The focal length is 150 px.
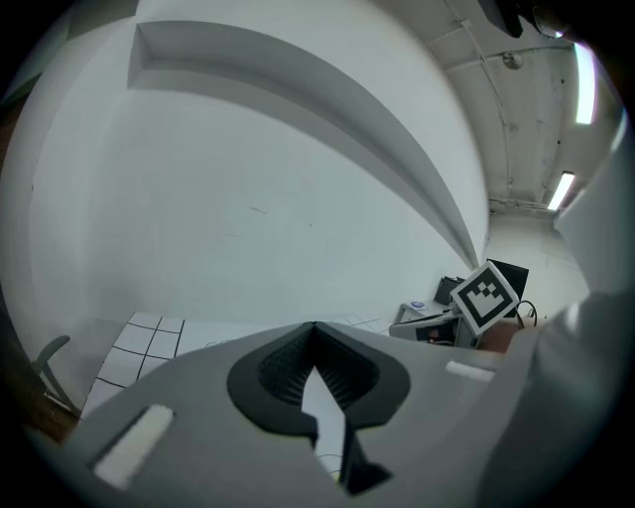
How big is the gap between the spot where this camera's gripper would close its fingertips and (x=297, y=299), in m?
0.420

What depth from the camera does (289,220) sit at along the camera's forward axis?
1.440 feet

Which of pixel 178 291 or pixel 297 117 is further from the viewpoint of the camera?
pixel 297 117

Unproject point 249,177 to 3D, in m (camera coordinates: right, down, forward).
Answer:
(-0.179, -0.204, 0.361)

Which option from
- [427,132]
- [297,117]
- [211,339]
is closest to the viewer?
[211,339]

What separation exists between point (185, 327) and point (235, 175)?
38.1cm

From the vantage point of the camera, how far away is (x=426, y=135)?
1.465ft

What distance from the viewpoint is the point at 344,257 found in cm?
56.6

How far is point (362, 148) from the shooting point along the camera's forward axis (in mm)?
498

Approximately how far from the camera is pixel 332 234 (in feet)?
1.703

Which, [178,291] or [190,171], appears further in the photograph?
[178,291]

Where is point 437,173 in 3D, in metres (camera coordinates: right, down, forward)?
(0.572, -0.374, 0.542)

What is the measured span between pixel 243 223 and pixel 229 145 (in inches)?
8.62

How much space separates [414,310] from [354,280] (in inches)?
22.09

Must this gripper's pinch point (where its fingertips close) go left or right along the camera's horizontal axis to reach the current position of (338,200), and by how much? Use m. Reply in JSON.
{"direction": "right", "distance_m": 0.072}

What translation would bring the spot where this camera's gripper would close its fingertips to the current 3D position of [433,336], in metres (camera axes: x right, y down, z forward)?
(0.153, 0.062, 0.048)

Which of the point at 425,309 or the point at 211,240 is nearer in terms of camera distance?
the point at 211,240

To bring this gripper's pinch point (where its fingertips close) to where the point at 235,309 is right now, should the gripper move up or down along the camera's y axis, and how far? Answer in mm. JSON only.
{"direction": "down", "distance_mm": 122}

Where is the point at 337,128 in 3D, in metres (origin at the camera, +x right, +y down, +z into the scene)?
(0.078, -0.438, 0.436)

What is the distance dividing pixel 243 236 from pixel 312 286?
28.3 cm

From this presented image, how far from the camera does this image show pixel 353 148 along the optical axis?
481mm

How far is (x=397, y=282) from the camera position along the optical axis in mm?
787

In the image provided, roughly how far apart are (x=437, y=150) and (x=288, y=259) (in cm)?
82.7

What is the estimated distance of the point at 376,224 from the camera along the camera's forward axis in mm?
609

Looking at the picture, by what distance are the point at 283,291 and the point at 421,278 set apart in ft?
3.240

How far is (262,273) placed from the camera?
0.435m

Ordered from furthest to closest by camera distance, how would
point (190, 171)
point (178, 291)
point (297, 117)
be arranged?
point (297, 117)
point (178, 291)
point (190, 171)
